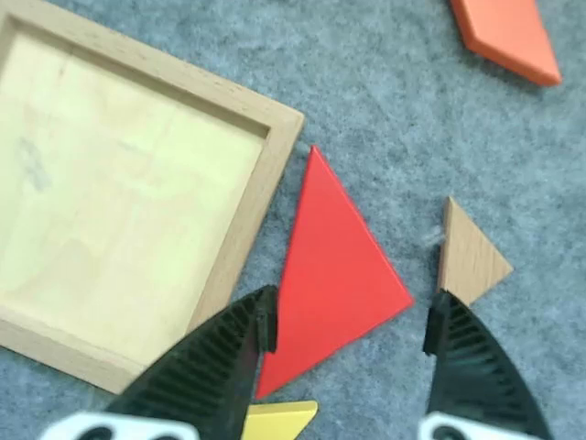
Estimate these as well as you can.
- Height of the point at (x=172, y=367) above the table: 7.1 centimetres.
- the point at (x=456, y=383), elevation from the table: 7.3 centimetres.
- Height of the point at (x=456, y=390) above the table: 7.5 centimetres.
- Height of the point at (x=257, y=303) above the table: 4.8 centimetres.
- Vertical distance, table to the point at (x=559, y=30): 0.0 centimetres.
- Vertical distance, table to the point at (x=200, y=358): 6.7 centimetres.
